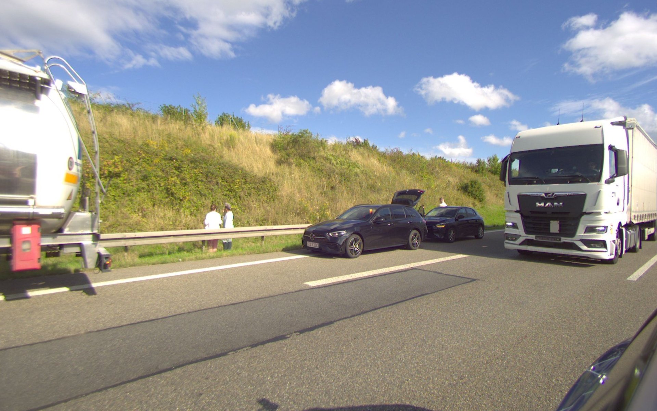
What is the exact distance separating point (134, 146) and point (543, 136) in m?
16.0

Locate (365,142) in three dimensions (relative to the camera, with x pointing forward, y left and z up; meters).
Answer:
(39.03, -4.78, 6.49)

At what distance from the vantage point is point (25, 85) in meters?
4.82

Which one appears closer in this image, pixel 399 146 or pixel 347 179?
pixel 347 179

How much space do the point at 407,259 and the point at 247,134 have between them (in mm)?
18587

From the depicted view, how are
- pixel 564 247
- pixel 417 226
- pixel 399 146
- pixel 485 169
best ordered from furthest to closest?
pixel 485 169, pixel 399 146, pixel 417 226, pixel 564 247

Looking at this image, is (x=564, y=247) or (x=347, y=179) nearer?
(x=564, y=247)

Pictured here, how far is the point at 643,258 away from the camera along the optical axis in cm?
963

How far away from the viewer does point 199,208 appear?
1347 centimetres

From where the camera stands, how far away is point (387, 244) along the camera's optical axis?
33.9ft

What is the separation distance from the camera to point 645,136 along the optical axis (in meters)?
10.9

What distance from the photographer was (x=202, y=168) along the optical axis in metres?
14.7

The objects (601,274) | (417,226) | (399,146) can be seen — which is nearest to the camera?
(601,274)

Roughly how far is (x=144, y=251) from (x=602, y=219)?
1295cm

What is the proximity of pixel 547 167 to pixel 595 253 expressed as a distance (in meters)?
3.43

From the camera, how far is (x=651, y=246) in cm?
1250

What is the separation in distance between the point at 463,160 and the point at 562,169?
40.4 m

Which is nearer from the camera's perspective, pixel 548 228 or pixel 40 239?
pixel 40 239

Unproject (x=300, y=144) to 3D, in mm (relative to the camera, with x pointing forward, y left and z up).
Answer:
(23735, 1645, 3864)

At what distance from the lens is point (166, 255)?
29.4 ft

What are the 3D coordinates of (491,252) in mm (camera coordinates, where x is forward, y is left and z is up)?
(10449, -5162, -1511)

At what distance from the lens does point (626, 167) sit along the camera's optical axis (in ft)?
30.6

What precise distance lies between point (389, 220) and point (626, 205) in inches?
251
